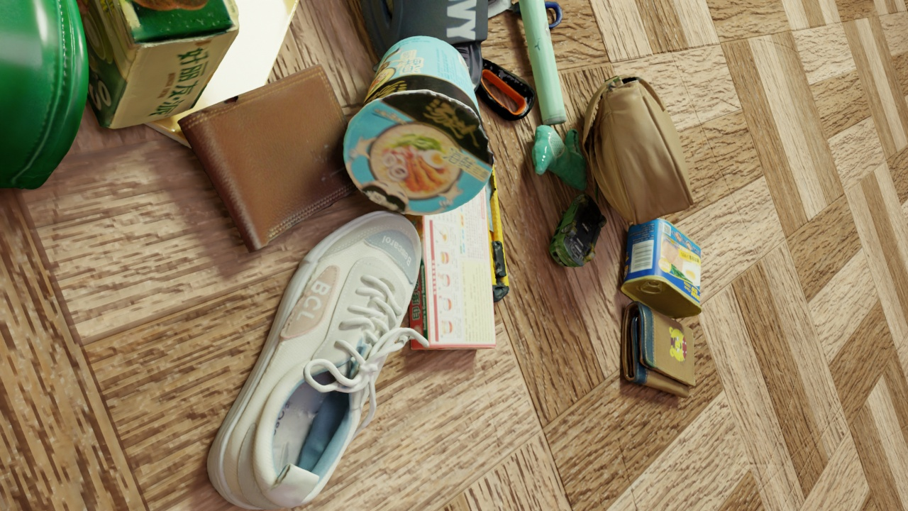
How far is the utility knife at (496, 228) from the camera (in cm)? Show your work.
Edge pixels: (494, 169), (501, 300)
Real size across the view: about 12.3 cm
Size in pixels = sqrt((501 - 494)^2 + (300 - 169)^2) = 131 px
Focal length: about 650 px
Distance from the camera = focal length * real size / size in pixels = 650 * 12.3 / 131 = 61.0 cm
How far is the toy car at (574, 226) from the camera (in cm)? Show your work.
Edge pixels: (591, 198), (561, 265)
Real size across the view: about 7.7 cm
Size in pixels = sqrt((591 - 561)^2 + (265 - 198)^2) = 73 px
Distance from the camera = focal length * real size / size in pixels = 650 * 7.7 / 73 = 68.6 cm
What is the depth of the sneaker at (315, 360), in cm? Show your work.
Edge pixels: (403, 215), (257, 509)
Real size across the view: about 22.6 cm
Size in pixels = sqrt((403 - 257)^2 + (509 - 215)^2) = 328 px
Distance from the camera = focal length * real size / size in pixels = 650 * 22.6 / 328 = 44.8 cm
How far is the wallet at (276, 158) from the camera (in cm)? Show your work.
Edge pixels: (214, 188), (344, 114)
Real size across the view: about 10.8 cm
Size in pixels = sqrt((344 - 214)^2 + (188 - 114)^2) = 150 px
Distance from the camera = focal length * real size / size in pixels = 650 * 10.8 / 150 = 46.8 cm
